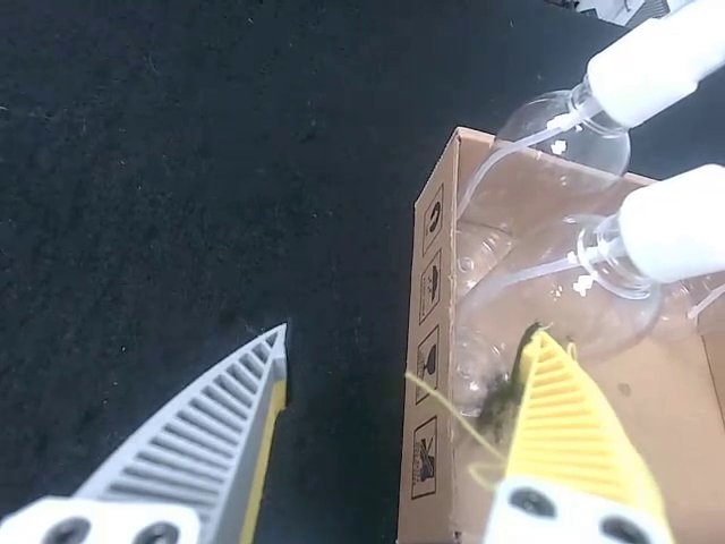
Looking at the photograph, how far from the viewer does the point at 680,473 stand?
0.203m

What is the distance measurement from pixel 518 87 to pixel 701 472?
0.215 metres

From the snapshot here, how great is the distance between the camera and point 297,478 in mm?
176

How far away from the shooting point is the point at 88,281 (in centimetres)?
19.1

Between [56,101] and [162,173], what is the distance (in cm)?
5.7

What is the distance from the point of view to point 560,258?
0.436ft

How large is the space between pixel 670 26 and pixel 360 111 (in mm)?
162

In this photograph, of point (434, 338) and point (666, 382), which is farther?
point (666, 382)

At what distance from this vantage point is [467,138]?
0.636ft

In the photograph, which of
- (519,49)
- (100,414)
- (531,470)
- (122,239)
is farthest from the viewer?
(519,49)

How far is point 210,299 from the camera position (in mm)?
199

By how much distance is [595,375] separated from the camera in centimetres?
21.4

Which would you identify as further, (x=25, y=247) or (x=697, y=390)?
(x=697, y=390)

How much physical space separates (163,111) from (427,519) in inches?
7.80

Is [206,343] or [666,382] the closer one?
[206,343]

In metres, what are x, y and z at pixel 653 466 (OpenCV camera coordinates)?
(0.119, 0.078, 0.202)

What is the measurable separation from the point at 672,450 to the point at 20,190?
0.277 m

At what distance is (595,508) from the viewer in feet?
0.242

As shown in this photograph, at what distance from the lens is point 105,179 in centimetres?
21.2

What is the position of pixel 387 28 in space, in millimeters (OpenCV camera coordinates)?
(22, -138, 301)

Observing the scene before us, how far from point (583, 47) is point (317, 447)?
12.06 inches

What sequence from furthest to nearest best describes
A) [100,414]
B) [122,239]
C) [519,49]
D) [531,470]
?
[519,49], [122,239], [100,414], [531,470]

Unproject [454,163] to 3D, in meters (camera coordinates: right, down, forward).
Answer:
(0.039, -0.037, 0.190)
